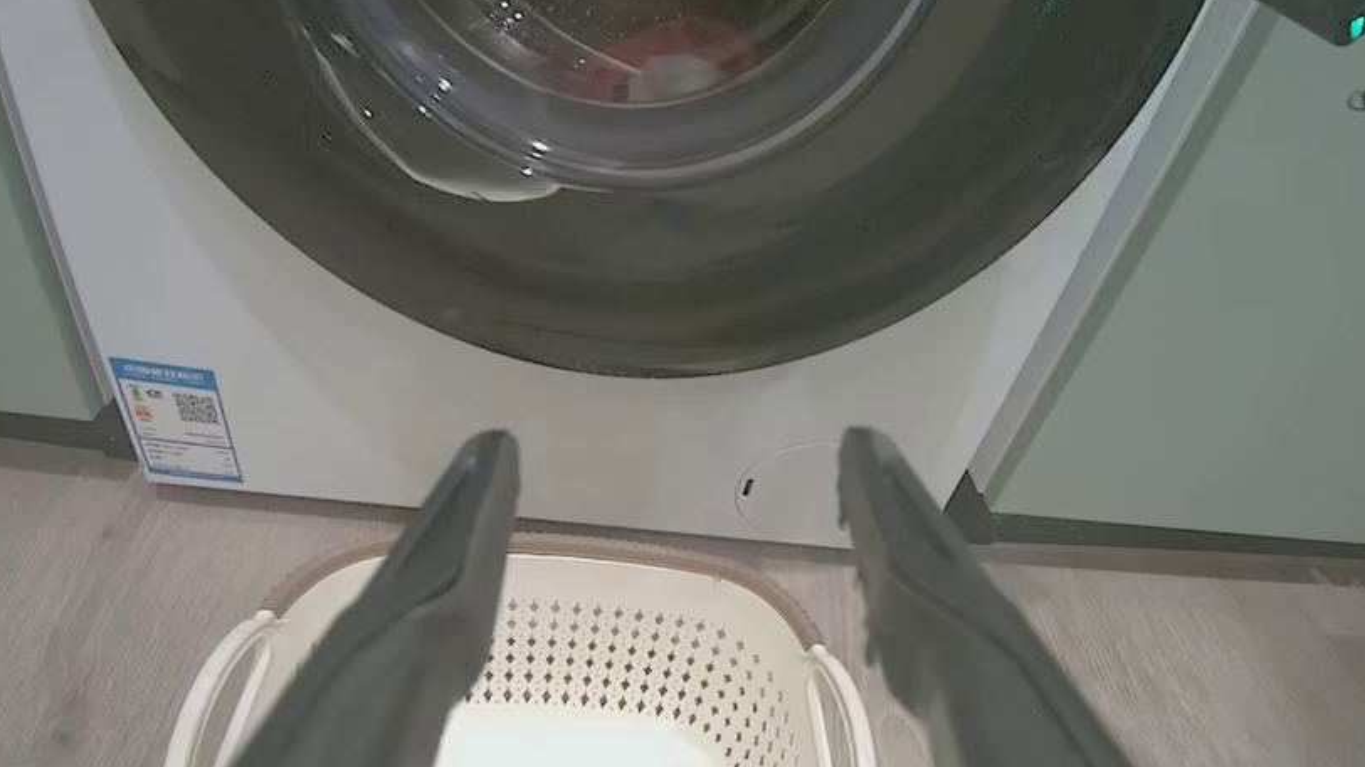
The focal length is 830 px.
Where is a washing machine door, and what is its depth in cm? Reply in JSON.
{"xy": [710, 281], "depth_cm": 46.1}
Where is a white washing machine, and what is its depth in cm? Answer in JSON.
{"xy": [338, 396], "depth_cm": 56.4}
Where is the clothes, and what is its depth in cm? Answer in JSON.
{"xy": [641, 54], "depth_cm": 43.6}
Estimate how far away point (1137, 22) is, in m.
0.35
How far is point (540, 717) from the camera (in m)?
0.54
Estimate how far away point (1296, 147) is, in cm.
46.3
